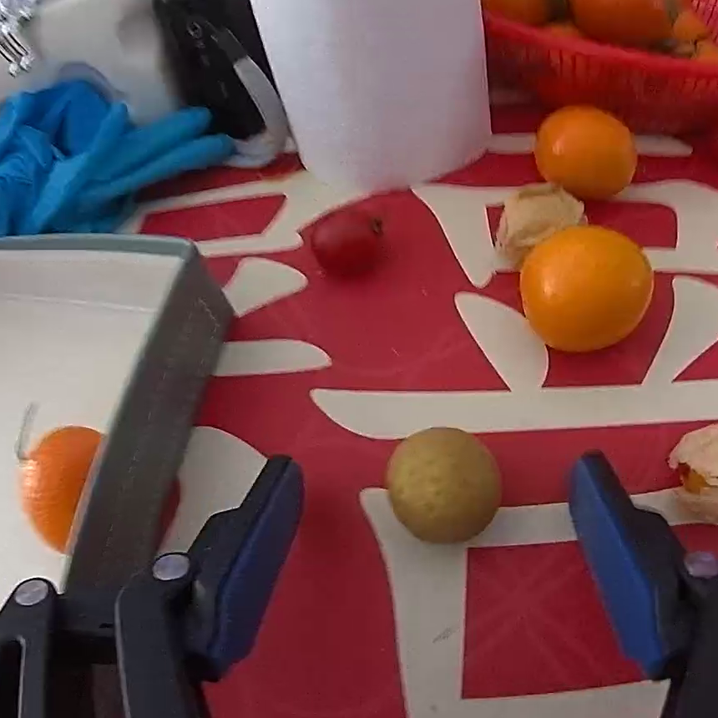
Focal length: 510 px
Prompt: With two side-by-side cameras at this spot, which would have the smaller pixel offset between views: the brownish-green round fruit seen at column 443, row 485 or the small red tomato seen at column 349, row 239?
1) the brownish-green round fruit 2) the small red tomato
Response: 2) the small red tomato

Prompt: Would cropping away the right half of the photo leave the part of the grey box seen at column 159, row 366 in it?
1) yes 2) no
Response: 1) yes

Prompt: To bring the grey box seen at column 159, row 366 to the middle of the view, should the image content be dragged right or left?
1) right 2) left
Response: 1) right

